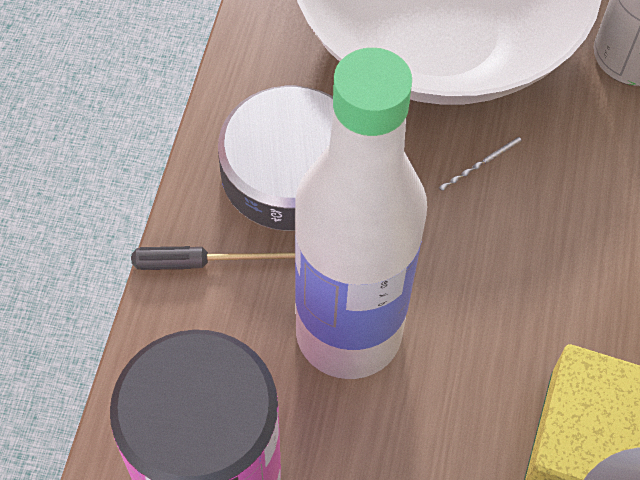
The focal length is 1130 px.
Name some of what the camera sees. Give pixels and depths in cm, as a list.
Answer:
- screwdriver (189, 257): 64.0 cm

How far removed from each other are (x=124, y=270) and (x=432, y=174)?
1.09 metres

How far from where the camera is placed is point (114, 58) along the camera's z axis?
1.90m

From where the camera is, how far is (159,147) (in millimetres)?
1816

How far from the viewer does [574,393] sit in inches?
22.67

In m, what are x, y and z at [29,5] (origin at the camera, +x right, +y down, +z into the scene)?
(-0.503, -0.406, 1.954)

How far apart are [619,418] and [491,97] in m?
0.20

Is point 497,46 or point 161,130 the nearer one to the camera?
point 497,46

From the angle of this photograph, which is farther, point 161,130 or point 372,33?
point 161,130

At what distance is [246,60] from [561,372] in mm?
288

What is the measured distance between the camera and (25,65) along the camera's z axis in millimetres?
1891

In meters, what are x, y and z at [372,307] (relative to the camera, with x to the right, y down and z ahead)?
(0.025, 0.032, 0.541)

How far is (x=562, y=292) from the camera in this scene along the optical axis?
0.65 m

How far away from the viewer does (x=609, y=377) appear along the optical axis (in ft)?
1.90

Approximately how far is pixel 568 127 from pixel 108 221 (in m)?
1.15

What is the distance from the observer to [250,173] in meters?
0.64

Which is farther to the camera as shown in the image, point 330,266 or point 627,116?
point 627,116

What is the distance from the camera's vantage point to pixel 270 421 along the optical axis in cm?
49.3
